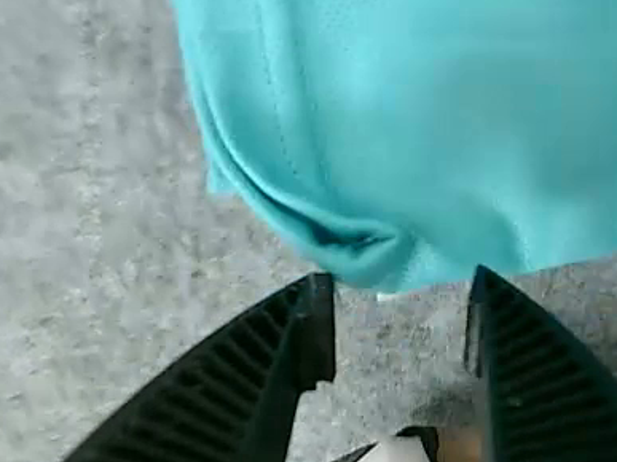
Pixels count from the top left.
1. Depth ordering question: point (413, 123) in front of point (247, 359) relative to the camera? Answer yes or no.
no
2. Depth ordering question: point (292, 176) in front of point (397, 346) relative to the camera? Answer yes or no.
yes
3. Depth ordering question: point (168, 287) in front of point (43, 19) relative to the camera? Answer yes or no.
no
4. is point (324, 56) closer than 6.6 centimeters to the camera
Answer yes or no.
no
